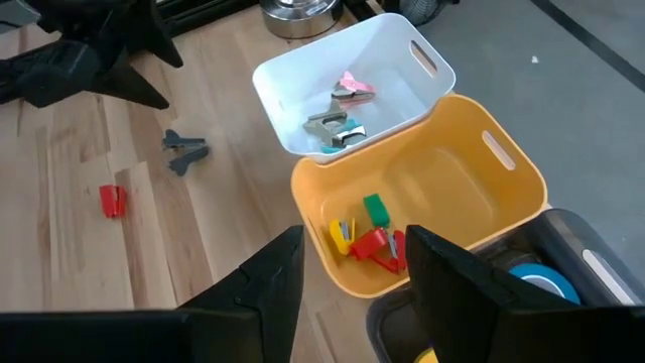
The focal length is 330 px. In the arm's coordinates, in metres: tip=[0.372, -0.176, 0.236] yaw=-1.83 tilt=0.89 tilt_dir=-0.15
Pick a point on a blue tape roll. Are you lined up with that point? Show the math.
Blue tape roll: at (536, 273)
Where the gripper would land if lowered vertically: (373, 322)
Gap right in the image ≈ 0.139 m
Gap up in the image ≈ 0.030 m
Image right, in the arm's axes = (cos(yaw), sin(yaw)) = (cos(-1.83), sin(-1.83)) = (-0.256, -0.967)
Image up, in the arm's axes = (-sin(yaw), cos(yaw)) = (0.967, -0.256)
Move = gap right · image right + gap up · image up = 0.139 · (-0.256, -0.967) + 0.030 · (0.967, -0.256) = (-0.007, -0.142) m
Target = tip + move = (0.372, -0.176) + (-0.007, -0.142) = (0.365, -0.318) m
Distance to move = √((-0.007)² + (-0.142)²) = 0.142 m
Lined up (within 0.02 m)? 0.142 ≥ 0.02, so no
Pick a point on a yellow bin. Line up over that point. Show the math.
Yellow bin: at (458, 183)
Where the gripper would land if lowered vertically: (373, 322)
Gap right in the image ≈ 0.104 m
Gap up in the image ≈ 0.142 m
Image right, in the arm's axes = (cos(yaw), sin(yaw)) = (cos(-1.83), sin(-1.83)) = (-0.256, -0.967)
Image up, in the arm's axes = (-sin(yaw), cos(yaw)) = (0.967, -0.256)
Move = gap right · image right + gap up · image up = 0.104 · (-0.256, -0.967) + 0.142 · (0.967, -0.256) = (0.111, -0.137) m
Target = tip + move = (0.372, -0.176) + (0.111, -0.137) = (0.483, -0.313) m
Distance to move = √(0.111² + (-0.137)²) = 0.176 m
Lined up before moving (within 0.02 m)? 0.176 ≥ 0.02, so no
